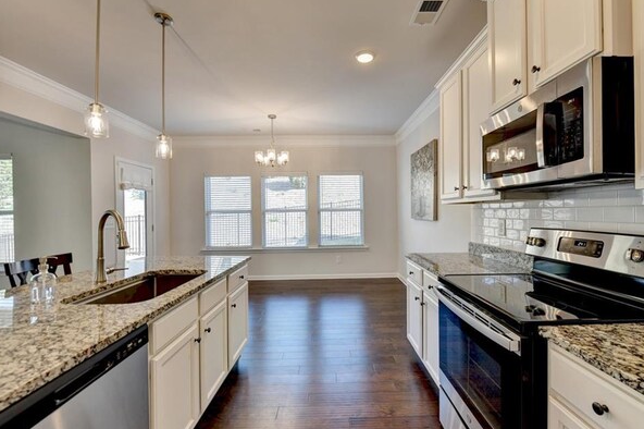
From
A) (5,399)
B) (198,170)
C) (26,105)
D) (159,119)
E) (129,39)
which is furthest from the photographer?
(198,170)

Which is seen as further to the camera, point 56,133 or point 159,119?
point 159,119

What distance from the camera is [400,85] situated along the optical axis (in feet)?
11.2

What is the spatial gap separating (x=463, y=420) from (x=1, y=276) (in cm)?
536

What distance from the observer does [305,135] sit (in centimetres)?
568

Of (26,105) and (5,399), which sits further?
(26,105)

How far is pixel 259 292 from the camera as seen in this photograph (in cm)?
505

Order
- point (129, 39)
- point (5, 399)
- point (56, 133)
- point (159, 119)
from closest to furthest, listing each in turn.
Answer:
point (5, 399) < point (129, 39) < point (56, 133) < point (159, 119)

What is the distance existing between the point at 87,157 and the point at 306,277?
3753 millimetres

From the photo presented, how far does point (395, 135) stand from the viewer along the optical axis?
5.67 meters

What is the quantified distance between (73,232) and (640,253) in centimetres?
509

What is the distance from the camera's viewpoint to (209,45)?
253 centimetres

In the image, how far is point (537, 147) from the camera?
1.39 m

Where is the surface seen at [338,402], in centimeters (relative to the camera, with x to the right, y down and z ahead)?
(12, 129, 219)

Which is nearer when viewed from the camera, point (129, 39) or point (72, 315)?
point (72, 315)

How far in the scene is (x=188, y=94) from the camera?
11.9 feet

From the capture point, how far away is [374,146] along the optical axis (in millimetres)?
5818

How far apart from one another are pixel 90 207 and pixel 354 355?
3568 millimetres

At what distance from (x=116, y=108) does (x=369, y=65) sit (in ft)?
11.2

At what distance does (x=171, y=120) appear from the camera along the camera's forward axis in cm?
469

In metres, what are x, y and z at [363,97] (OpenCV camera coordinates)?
(0.50, -1.40, 3.76)

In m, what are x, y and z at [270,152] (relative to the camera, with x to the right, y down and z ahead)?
(-0.72, -0.86, 4.37)

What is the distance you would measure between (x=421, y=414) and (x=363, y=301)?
94.9 inches
